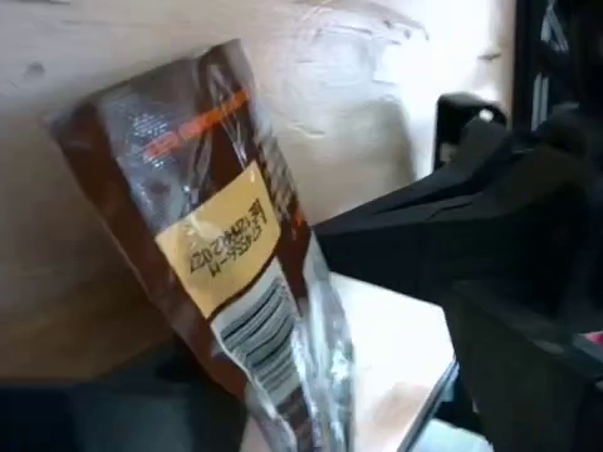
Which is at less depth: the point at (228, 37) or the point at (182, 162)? the point at (182, 162)
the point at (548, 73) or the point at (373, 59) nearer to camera the point at (373, 59)
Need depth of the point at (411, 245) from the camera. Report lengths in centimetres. 12.3 cm
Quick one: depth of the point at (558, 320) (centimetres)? 11.7 cm
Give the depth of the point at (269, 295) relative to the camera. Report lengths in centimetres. 8.4 cm
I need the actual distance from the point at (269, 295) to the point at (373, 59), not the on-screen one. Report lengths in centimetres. 11.8 cm
